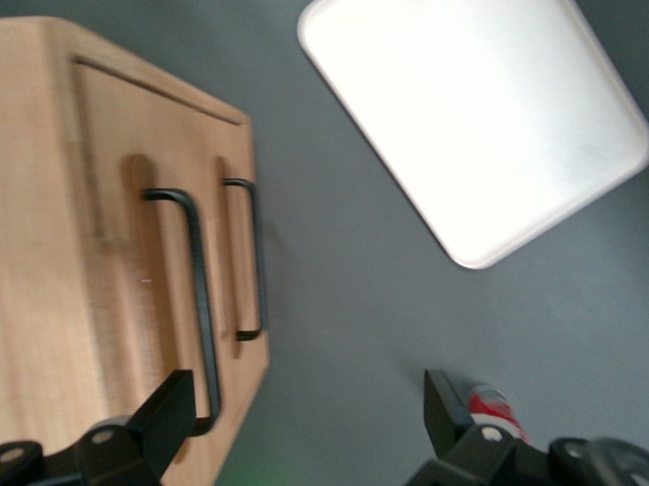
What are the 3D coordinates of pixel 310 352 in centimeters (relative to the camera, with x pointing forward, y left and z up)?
(55.8, 2.6, -15.7)

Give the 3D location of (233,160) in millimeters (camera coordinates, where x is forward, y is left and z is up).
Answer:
(429, 105, 91)

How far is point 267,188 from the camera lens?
1.694ft

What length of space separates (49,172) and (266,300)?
383 mm

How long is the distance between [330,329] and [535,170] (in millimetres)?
339

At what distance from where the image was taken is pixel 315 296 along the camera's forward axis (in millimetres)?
540

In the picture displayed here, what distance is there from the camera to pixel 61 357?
0.202 meters

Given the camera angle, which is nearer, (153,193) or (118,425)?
(118,425)

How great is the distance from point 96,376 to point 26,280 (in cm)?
6.0

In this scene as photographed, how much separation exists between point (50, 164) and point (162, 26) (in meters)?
0.391

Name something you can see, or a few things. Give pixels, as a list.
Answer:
- black wire handle (200, 293)

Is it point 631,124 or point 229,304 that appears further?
point 631,124

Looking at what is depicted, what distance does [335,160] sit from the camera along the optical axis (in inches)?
19.74

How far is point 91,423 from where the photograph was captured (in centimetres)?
20.6

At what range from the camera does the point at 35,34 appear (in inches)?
6.81

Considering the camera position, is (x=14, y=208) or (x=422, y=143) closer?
(x=14, y=208)

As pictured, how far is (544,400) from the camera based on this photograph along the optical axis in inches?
21.37

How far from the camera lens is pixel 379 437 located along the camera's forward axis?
57.6cm
